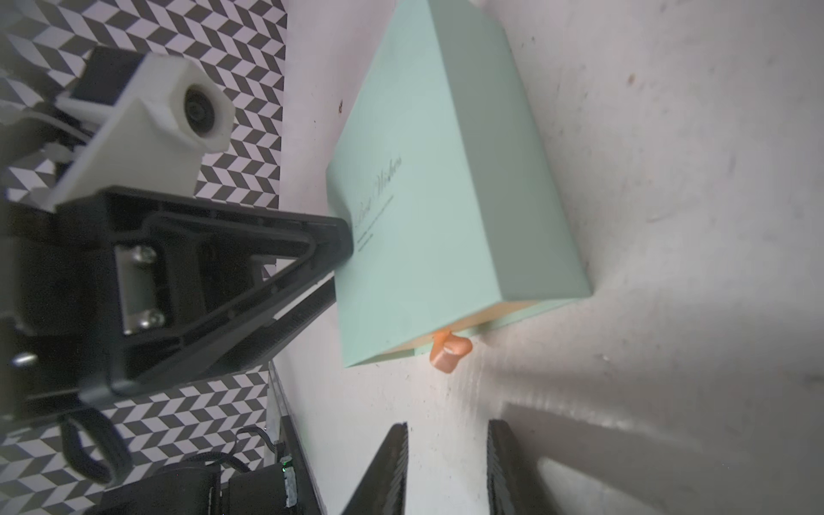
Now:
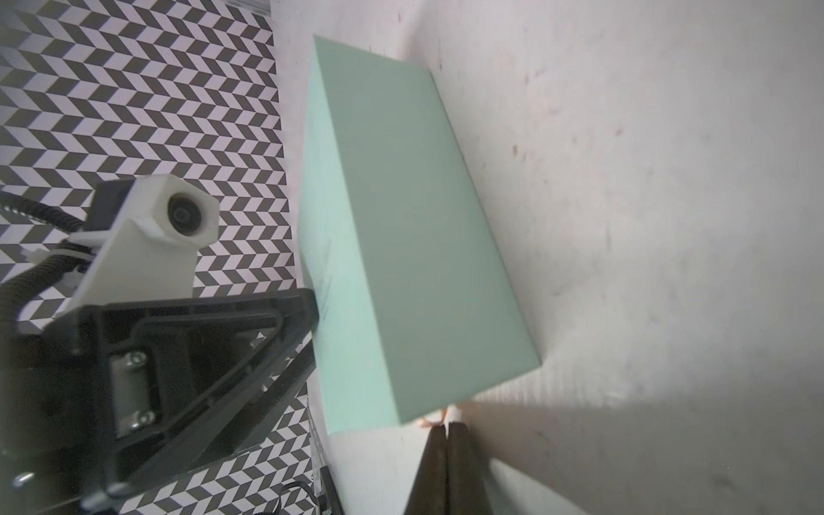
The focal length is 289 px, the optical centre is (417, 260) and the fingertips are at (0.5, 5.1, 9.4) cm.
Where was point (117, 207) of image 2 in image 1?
[123, 82]
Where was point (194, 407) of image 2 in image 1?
[213, 317]
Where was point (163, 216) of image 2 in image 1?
[179, 107]
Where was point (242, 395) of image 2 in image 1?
[261, 316]
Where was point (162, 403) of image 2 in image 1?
[172, 307]
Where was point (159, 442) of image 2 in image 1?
[171, 346]
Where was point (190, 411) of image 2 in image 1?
[208, 320]
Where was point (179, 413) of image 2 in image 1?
[195, 321]
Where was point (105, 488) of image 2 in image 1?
[110, 383]
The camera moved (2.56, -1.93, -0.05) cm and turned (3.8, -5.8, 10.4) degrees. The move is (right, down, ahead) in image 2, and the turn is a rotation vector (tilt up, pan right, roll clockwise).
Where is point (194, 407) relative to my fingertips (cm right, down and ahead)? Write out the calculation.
Match in image 1: (213, 317)
Lens distortion: small
Corrected for the turn = (213, 317) rotated by (-3.8, 5.8, -10.4) degrees = (265, 365)
Shift in x = 265 - 194 = 71 px
Pixels from centre = 265 - 417 = -152 px
Depth = (focal length * move right - pixels from centre * move ahead) / shift = (289 * 2.56 - (-152) * (-0.05)) / 71 = (739.84 - 7.6) / 71 = 732.24 / 71 = 10.3 cm
Right of the camera ≈ -8.0 cm
Down from the camera ≈ 4.9 cm
Offset = (right, down, depth) - fingertips = (-8.0, 4.9, 10.3) - (0.5, 5.1, 9.4) = (-8.5, -0.2, 0.9) cm
Between the fingers? no
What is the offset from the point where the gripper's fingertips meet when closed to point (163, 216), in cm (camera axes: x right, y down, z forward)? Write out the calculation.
Match in image 1: (179, 107)
Lens distortion: small
Corrected for the turn = (179, 107) rotated by (-3.8, 5.8, -10.4) degrees = (211, 179)
Shift in x = 211 - 163 = 48 px
Pixels from centre = 211 - 417 = -206 px
Depth = (focal length * move right - pixels from centre * move ahead) / shift = (289 * 2.56 - (-206) * (-0.05)) / 48 = (739.84 - 10.3) / 48 = 729.54 / 48 = 15.2 cm
Right of the camera = (x - centre x) * depth / focal length = (163 - 417) * 15.2 / 289 = -13.4 cm
Down from the camera = (y - centre y) * depth / focal length = (216 - 260) * 15.2 / 289 = -2.3 cm
Offset = (right, down, depth) - fingertips = (-13.4, -2.3, 15.2) - (0.5, 5.1, 9.4) = (-13.9, -7.4, 5.8) cm
Between the fingers? no
